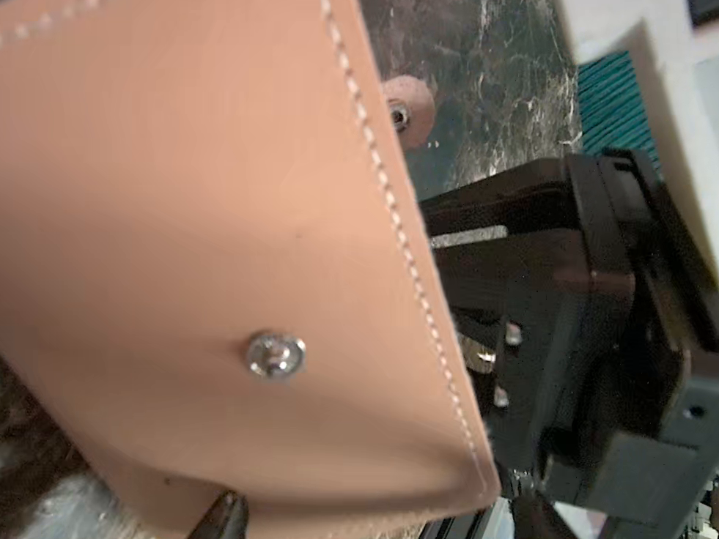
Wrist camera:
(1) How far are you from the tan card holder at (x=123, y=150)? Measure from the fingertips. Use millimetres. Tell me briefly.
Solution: 75mm, roughly.
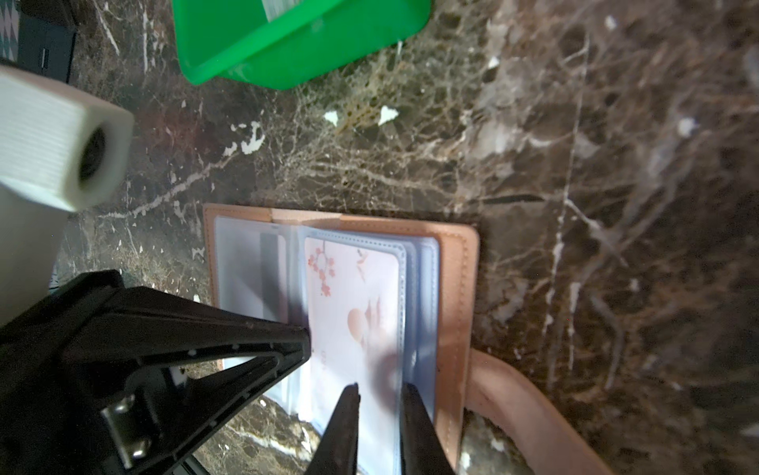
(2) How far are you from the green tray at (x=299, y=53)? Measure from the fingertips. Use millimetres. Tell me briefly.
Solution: 116mm, roughly.
